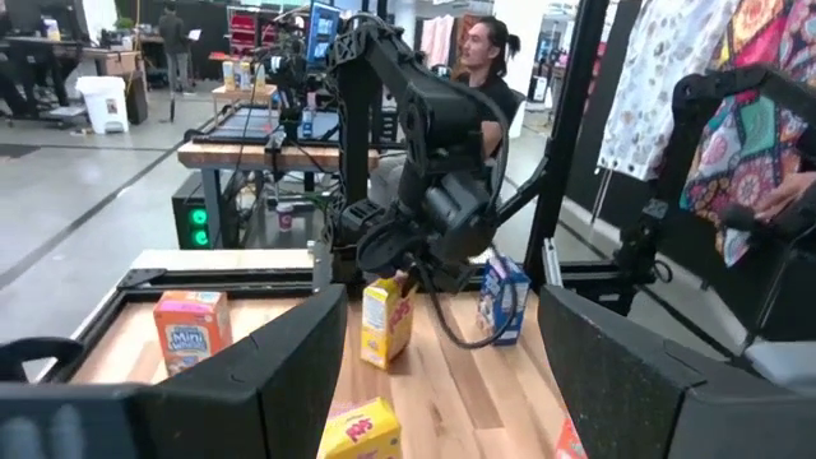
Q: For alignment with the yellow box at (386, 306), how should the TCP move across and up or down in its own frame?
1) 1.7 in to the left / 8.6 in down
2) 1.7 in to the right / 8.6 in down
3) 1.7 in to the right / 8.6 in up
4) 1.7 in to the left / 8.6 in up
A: 1)
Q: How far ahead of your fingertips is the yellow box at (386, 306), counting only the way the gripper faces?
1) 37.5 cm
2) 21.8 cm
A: 1)
